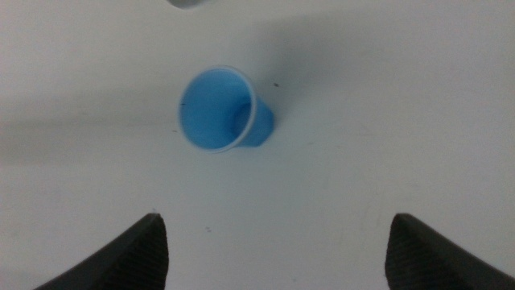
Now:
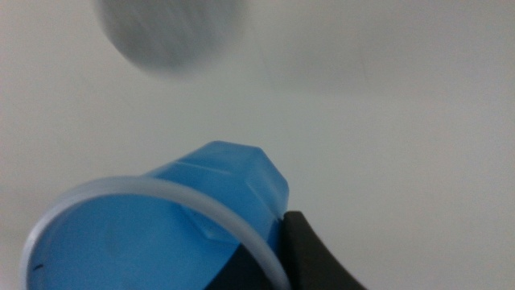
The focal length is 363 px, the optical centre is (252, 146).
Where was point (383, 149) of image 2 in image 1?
[320, 28]
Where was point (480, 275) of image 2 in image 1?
[390, 95]
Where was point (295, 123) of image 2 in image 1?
[269, 24]
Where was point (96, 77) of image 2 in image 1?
[162, 22]
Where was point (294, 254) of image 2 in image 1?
on the gripper
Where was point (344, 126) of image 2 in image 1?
[296, 20]
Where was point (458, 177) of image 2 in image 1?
[366, 35]
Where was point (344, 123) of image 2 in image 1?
[296, 18]
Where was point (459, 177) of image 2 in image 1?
[367, 35]
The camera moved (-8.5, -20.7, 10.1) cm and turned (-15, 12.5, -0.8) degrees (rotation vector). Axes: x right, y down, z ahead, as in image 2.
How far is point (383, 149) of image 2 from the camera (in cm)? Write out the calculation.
Match in image 1: (320, 28)
Lens distortion: small
Without the rotation = (320, 28) rotated by (15, -12.5, 0.8) degrees = (246, -86)
Disparity in y = -86 − 149 = -235 px
Pixels from centre = -86 − 146 = -232 px
Depth = (focal length × move down − pixels from centre × move ahead) / disparity = (363 × (-20.7) − (-232) × 10.1) / (-235) = (-7514.1 − (-2343.2)) / (-235) = -5170.9 / (-235) = 22.0 cm
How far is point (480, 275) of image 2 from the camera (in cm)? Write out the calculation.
Match in image 1: (390, 95)
Lens distortion: small
Without the rotation = (390, 95) rotated by (15, -12.5, 0.8) degrees = (313, -1)
Disparity in y = -1 − 275 = -276 px
Pixels from centre = -1 − 146 = -147 px
Depth = (focal length × move down − pixels from centre × move ahead) / disparity = (363 × (-20.7) − (-147) × 10.1) / (-276) = (-7514.1 − (-1484.7)) / (-276) = -6029.4 / (-276) = 21.8 cm
